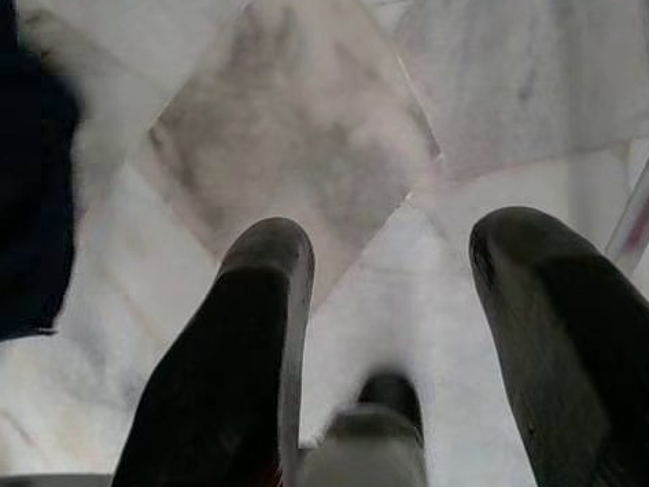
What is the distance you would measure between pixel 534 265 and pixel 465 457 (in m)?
0.610

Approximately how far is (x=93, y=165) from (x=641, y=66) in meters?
0.657

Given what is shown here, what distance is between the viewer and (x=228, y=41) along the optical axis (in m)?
0.676

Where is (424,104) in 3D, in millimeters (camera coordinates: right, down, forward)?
(116, -160, 640)

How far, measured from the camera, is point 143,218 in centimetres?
68.7

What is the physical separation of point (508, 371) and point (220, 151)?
2.037 ft

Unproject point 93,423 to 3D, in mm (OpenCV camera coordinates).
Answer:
(-291, 227, 696)

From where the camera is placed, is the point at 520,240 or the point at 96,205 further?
the point at 96,205

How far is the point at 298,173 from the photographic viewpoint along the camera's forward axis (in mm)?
659

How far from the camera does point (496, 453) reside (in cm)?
62.4

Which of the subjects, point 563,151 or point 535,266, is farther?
point 563,151

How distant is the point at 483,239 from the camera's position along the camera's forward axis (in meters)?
0.095

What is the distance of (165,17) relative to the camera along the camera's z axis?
69.0 centimetres

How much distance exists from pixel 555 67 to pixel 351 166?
0.826 ft

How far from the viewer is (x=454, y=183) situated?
0.634 meters

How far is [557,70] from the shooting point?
62.1 centimetres

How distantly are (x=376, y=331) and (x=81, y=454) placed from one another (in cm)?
40.8

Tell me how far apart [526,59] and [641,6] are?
133mm

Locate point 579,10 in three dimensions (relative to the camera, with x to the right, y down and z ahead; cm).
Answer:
(28.6, -26.1, 61.8)

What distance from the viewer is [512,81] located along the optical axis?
2.057 feet

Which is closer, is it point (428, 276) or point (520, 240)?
point (520, 240)
